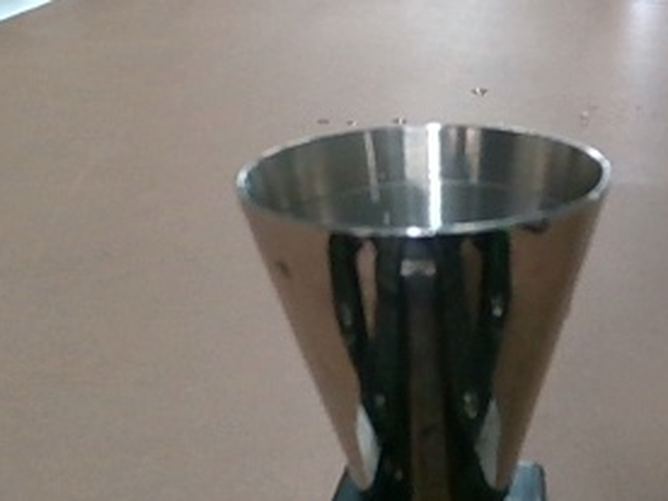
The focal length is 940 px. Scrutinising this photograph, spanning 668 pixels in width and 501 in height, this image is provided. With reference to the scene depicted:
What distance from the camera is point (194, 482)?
0.294 meters

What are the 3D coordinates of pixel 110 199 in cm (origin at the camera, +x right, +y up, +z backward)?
(-10.9, 2.6, -49.3)

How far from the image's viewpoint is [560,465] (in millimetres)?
295

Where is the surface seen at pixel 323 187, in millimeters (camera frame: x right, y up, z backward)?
(-1, 9, -133)

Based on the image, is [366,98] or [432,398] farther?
[366,98]

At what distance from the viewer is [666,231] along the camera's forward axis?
454 mm

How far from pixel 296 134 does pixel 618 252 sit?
0.757 ft

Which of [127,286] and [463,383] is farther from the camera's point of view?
[127,286]

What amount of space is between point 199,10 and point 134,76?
0.229 m

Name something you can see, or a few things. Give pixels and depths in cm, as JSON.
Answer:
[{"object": "jigger", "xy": [422, 306], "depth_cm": 10.3}]

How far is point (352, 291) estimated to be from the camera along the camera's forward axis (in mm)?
104

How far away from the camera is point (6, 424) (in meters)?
0.324

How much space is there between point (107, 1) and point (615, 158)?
0.566m

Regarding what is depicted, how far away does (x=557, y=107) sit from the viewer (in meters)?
0.642

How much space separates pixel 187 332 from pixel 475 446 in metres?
0.268

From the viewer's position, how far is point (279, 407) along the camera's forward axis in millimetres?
327

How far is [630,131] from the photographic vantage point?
1.964 feet

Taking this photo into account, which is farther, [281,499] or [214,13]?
[214,13]
